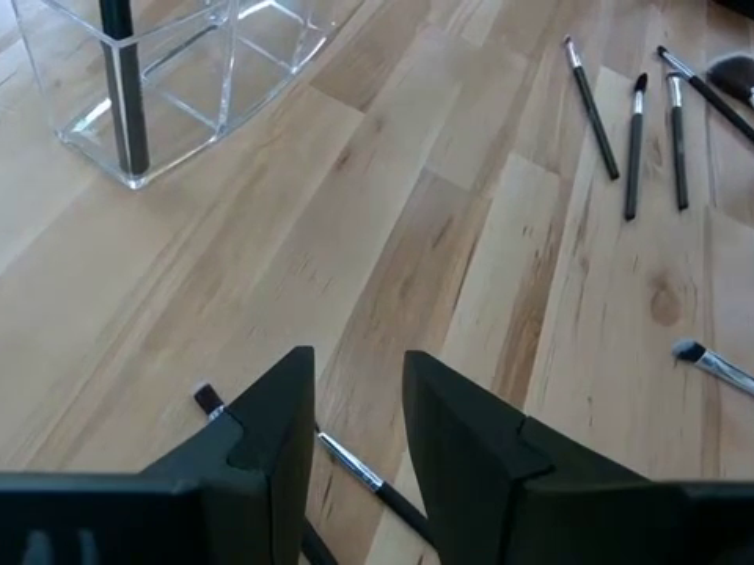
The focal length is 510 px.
> If a flash went off at the camera, which object would its light reach first, the thin black-handled makeup brush located at <690, 352> or the thin dark-handled makeup brush located at <641, 79>?
The thin black-handled makeup brush.
> Want the thin dark-handled makeup brush located at <641, 79> closer to the image centre? Push it from which side, left or right?
Right.
> Flicking between left and right images of a stereo camera here, which would appear to jump less: the thin black-handled makeup brush located at <690, 352> or the thin dark-handled makeup brush located at <641, 79>?
The thin dark-handled makeup brush.
> If the left and right halves of the photo were swapped, would the thin black-handled makeup brush located at <690, 352> end up in the right half?
No.
